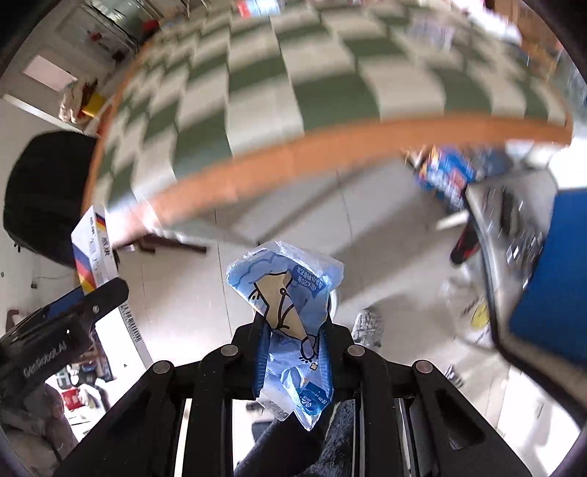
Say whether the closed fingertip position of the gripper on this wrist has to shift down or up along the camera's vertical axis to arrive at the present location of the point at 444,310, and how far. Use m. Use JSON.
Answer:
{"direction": "down", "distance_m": 0.207}

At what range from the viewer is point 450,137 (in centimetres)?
17.5

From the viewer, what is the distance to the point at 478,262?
27.68 inches

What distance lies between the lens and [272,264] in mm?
116

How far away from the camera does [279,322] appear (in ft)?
0.349

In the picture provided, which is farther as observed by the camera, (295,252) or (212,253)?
(212,253)

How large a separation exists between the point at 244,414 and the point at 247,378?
1138 millimetres

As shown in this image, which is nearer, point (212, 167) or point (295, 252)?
point (295, 252)

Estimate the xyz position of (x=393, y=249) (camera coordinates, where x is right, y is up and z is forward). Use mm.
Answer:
(398, 0, 825)

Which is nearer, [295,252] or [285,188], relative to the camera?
[295,252]

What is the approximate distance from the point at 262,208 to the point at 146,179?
0.765 m

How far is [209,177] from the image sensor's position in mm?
221

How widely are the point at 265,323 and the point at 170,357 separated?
127.9 centimetres

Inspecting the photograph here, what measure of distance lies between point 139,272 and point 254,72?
1347mm

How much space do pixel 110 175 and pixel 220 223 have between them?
773 mm

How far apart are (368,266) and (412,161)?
1.545 feet

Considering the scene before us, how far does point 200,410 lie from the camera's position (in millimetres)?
51

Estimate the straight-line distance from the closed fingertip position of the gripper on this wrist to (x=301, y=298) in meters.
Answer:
0.024

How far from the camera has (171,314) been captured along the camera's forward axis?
105.8 cm

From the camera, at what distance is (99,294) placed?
0.118 metres

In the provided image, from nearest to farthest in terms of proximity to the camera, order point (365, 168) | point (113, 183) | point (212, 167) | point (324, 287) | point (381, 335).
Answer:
point (324, 287) < point (212, 167) < point (113, 183) < point (381, 335) < point (365, 168)

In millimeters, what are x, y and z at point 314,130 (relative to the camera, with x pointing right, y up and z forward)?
(20, 109, 188)

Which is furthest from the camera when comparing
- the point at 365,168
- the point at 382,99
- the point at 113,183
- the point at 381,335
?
the point at 365,168

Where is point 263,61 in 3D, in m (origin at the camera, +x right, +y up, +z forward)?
(-0.036, 0.232, 0.207)

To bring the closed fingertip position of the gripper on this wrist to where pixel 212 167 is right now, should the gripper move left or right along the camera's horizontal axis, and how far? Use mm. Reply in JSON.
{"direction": "left", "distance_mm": 83}

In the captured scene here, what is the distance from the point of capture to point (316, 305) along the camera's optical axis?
108mm

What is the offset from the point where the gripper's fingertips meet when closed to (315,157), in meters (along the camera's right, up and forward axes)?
(0.021, 0.125, 0.077)
